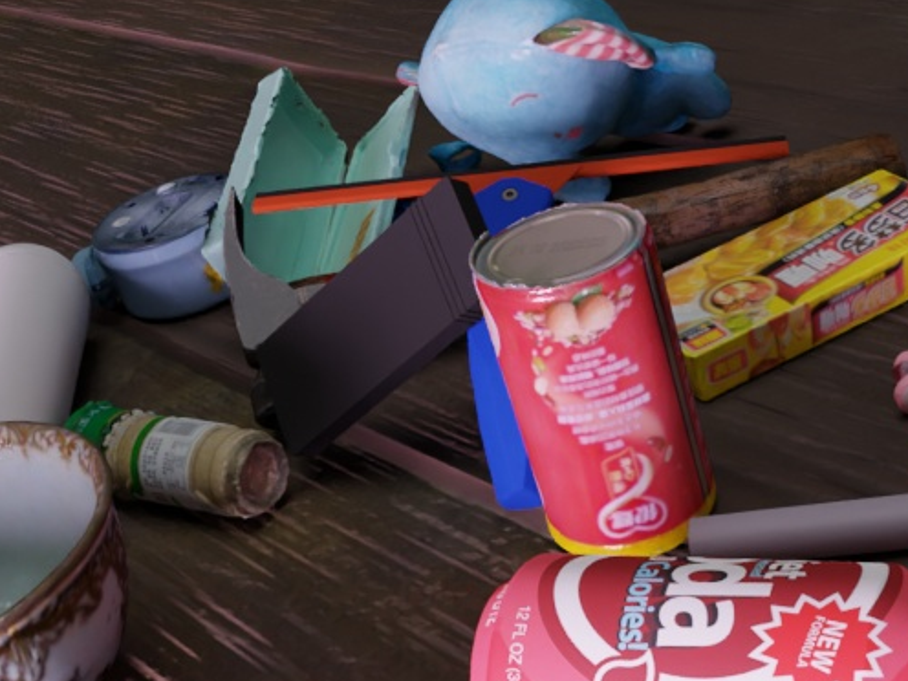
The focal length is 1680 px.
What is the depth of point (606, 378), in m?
0.59
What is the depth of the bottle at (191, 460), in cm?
74.2
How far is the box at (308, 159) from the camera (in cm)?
90.2
